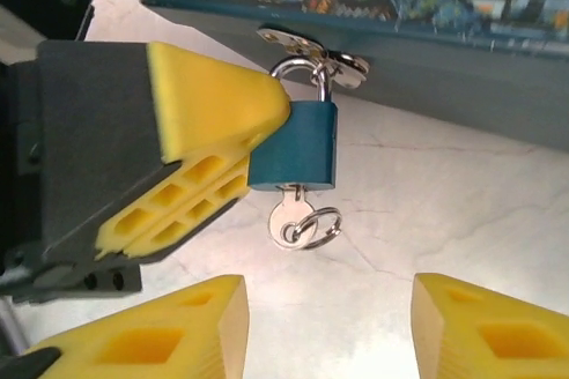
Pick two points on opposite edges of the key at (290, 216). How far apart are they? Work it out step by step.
True size ~ 1.6 cm
Edge pixels: (285, 188), (297, 248)
Size in the image = sqrt((297 - 285)**2 + (248 - 188)**2) = 61 px
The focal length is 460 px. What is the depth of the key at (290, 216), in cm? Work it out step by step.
Distance = focal length * true size / size in the image = 460 * 1.6 / 61 = 12.1 cm
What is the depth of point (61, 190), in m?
0.11
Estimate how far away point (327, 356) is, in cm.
19.0
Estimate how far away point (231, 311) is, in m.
0.08
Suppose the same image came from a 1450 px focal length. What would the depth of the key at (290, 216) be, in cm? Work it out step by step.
Distance = focal length * true size / size in the image = 1450 * 1.6 / 61 = 38.0 cm
